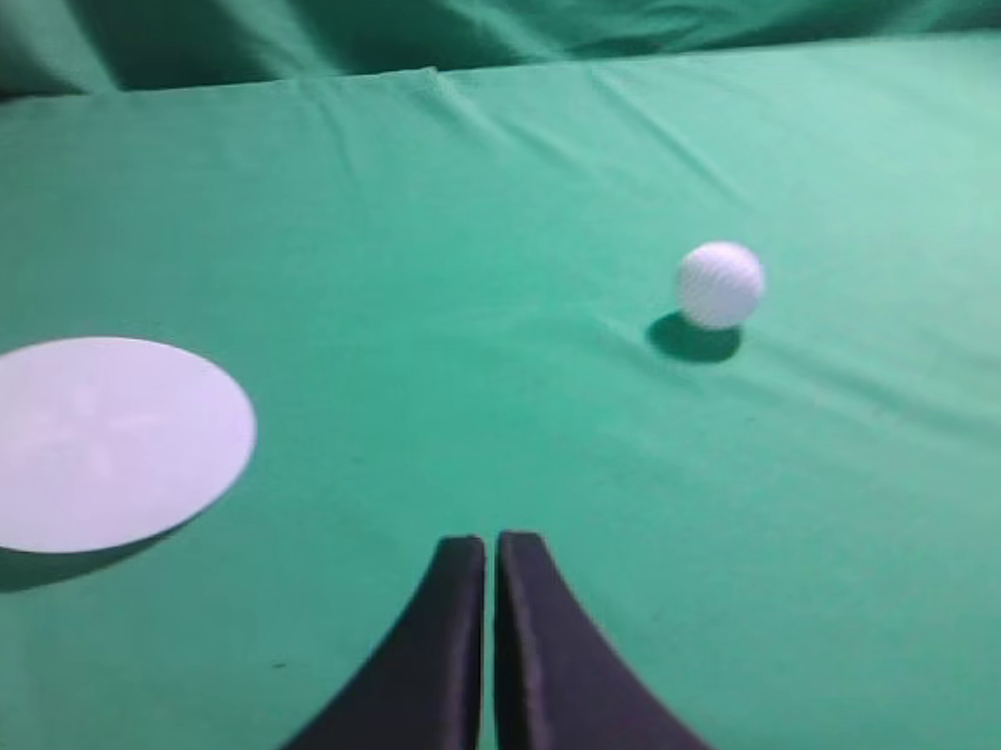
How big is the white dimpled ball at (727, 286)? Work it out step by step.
Real span ≈ 3.7 cm
Edges: (678, 286), (765, 286)
Span in the image = 765 - 678 = 87 px
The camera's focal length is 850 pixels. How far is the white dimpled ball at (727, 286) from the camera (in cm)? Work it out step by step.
Depth = focal length * real span / span in the image = 850 * 3.7 / 87 = 36.1 cm
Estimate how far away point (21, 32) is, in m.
0.60
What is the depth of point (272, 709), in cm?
24.8
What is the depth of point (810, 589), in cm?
28.5
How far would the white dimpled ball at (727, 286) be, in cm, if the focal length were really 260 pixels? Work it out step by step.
Depth = focal length * real span / span in the image = 260 * 3.7 / 87 = 11.1 cm
